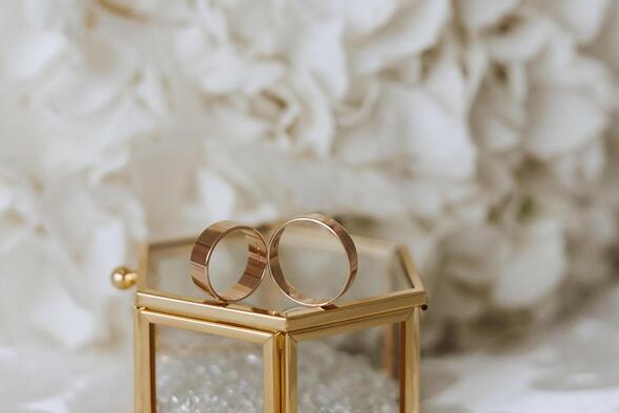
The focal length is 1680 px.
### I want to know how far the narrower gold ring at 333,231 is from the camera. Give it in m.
The narrower gold ring at 333,231 sits about 0.396 m away.

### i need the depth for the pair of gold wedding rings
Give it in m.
Roughly 0.397 m.

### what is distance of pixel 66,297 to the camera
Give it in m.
The camera is 0.454 m from pixel 66,297.

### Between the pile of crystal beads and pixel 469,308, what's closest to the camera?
The pile of crystal beads, it seems.

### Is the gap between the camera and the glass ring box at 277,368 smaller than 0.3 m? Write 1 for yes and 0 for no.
0

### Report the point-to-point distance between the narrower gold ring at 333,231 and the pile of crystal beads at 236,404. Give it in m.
My estimate is 0.052 m.

